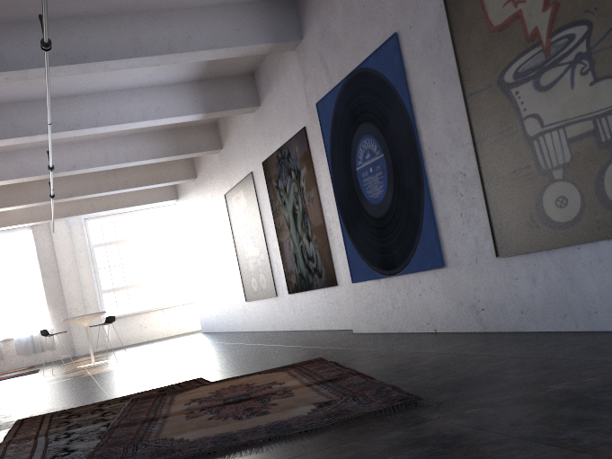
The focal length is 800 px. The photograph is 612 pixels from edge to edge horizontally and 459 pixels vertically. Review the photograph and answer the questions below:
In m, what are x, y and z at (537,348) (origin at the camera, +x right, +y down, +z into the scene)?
(1.44, 0.74, 4.93)

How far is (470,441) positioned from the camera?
283 cm

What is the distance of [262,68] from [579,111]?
24.0 feet

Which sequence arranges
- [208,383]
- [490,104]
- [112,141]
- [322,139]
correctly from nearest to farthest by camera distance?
[490,104]
[208,383]
[322,139]
[112,141]

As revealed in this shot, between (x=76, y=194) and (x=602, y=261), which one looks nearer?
(x=602, y=261)

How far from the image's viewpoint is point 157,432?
173 inches

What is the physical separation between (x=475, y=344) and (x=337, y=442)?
107 inches

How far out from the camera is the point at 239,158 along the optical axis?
45.6ft

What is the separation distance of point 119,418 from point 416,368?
2.07m

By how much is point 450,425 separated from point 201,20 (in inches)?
271

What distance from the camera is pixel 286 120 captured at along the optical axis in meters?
11.1

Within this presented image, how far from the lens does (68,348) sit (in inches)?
855

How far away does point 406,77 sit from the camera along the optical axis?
710cm

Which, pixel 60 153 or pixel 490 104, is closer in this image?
pixel 490 104

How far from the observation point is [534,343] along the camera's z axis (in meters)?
5.18

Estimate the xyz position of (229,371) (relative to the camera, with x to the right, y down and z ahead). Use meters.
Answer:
(-0.74, 1.37, 7.60)

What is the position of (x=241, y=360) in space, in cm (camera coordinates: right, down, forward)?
(-71, 144, 863)

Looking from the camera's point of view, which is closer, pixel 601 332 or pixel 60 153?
pixel 601 332

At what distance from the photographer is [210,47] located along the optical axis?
905 cm

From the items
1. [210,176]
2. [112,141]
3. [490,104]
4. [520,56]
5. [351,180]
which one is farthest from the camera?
[210,176]

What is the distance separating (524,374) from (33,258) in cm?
1969

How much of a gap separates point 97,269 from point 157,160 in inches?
343

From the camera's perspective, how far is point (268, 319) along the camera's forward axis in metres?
13.9
